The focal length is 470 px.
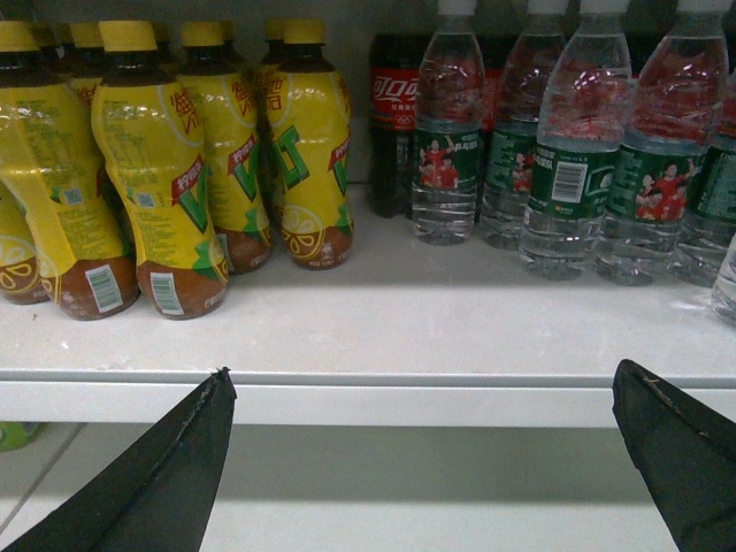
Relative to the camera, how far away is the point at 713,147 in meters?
0.357

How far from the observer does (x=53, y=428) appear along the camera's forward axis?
22.56 inches

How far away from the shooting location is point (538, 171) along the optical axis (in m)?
0.380

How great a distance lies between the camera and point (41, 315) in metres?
0.363

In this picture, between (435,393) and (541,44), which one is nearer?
(435,393)

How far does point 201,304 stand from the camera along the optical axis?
353 millimetres

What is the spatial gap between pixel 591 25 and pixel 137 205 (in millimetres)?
344

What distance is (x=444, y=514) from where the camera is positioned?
1.593ft

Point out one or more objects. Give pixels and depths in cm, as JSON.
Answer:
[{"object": "shelf", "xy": [368, 346], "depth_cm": 33.4}]

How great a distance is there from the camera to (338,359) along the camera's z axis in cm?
32.2

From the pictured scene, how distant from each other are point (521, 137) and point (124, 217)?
33.4 centimetres

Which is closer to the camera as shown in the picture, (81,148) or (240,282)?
(81,148)

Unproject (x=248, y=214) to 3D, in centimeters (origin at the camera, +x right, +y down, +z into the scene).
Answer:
(-11.0, -6.3, 39.6)

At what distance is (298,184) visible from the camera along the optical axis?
1.256 feet

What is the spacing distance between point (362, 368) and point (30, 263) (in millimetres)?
275

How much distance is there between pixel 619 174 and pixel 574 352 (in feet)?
0.509

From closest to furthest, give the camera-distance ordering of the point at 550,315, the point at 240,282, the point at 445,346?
the point at 445,346 < the point at 550,315 < the point at 240,282

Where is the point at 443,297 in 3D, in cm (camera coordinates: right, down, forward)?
(5.6, 0.8, 39.2)
